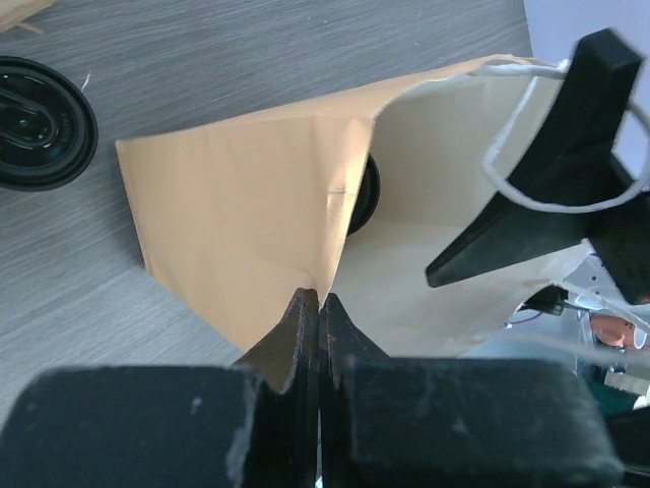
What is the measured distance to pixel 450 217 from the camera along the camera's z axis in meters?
0.293

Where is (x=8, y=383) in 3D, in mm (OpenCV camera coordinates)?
(-242, 105, 300)

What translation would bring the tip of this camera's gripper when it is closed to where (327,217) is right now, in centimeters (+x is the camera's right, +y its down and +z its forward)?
(0.4, -2.8, -1.7)

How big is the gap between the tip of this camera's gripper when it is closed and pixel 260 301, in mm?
42

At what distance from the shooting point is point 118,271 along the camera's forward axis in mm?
338

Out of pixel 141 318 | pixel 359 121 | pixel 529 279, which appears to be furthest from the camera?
pixel 141 318

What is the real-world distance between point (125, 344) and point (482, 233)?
12.24 inches

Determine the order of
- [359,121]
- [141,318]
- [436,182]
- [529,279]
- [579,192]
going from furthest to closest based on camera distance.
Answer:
[141,318] > [436,182] > [529,279] > [579,192] > [359,121]

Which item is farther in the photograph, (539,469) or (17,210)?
(17,210)

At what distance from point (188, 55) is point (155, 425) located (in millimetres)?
391

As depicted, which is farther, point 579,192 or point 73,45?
point 73,45

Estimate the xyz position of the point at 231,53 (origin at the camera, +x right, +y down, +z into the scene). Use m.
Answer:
(-0.091, -0.184, 0.378)

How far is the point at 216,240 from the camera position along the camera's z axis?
0.667 ft

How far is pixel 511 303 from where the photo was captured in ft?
0.772

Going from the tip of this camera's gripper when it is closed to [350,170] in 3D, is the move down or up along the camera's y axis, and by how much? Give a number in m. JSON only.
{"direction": "up", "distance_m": 0.041}

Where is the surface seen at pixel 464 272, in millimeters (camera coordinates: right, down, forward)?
(70, 13, 200)

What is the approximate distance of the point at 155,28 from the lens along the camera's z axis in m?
0.339

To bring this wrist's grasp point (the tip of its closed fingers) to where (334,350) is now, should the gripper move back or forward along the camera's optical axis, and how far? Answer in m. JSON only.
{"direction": "back", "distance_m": 0.064}

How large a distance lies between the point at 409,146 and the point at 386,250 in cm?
7.9

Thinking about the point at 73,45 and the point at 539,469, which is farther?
the point at 73,45

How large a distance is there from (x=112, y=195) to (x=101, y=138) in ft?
0.152

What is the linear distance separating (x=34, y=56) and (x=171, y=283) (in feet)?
0.650

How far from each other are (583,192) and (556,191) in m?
0.014

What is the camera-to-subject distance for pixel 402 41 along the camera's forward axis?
503mm

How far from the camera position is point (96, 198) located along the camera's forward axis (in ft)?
1.064

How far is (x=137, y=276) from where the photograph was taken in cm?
34.7

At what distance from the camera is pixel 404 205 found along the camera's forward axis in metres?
0.315
